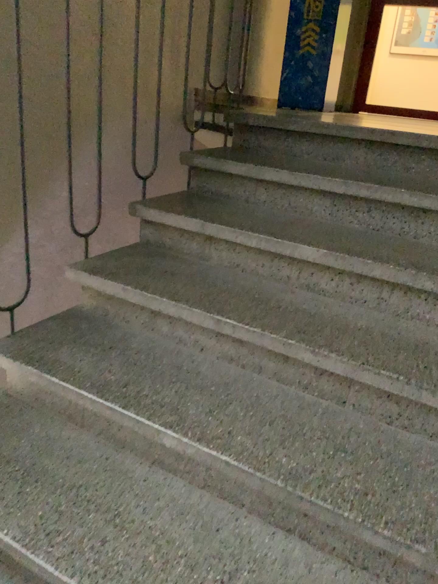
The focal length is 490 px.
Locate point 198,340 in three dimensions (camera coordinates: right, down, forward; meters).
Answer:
(-0.06, 0.16, 1.43)

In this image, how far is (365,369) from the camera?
1.17 meters

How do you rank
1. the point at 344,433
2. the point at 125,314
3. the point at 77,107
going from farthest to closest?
the point at 77,107 > the point at 125,314 > the point at 344,433

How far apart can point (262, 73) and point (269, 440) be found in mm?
3341

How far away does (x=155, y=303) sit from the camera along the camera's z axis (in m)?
1.44

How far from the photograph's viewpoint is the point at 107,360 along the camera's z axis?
53.9 inches

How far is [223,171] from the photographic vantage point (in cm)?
188

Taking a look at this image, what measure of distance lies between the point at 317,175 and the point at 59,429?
119cm

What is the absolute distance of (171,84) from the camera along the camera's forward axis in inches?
111

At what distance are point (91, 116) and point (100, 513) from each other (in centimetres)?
157

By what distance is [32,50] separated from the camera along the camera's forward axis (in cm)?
167

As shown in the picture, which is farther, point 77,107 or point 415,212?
point 77,107

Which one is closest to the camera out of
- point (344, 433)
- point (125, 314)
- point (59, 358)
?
point (344, 433)

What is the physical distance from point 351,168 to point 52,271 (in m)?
1.28

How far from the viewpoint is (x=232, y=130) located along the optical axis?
7.06 ft

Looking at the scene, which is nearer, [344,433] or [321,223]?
[344,433]

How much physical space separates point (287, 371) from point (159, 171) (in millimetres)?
1725

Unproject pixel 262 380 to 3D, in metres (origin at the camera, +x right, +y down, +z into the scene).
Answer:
(0.12, 0.26, 1.33)

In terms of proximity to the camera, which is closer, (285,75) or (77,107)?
(77,107)

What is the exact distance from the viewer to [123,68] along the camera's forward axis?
7.11ft

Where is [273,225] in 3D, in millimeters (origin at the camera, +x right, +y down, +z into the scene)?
(194, -209, 1701)

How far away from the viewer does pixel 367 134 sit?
187 cm

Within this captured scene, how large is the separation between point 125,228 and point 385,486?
1.87m
